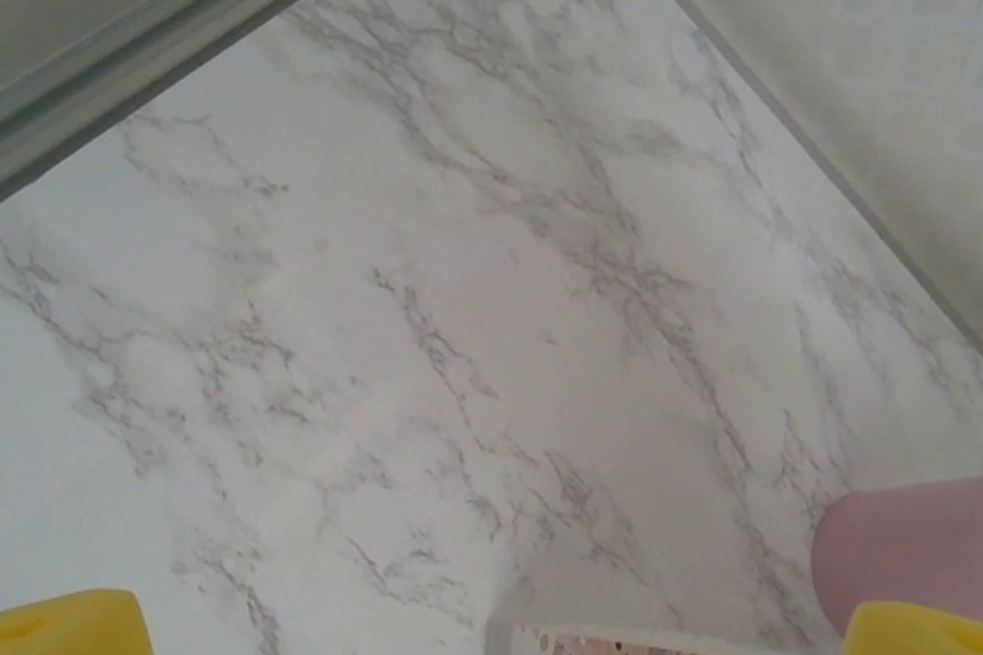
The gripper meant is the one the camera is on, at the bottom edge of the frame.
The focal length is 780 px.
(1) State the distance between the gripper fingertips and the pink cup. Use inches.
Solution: 16.1
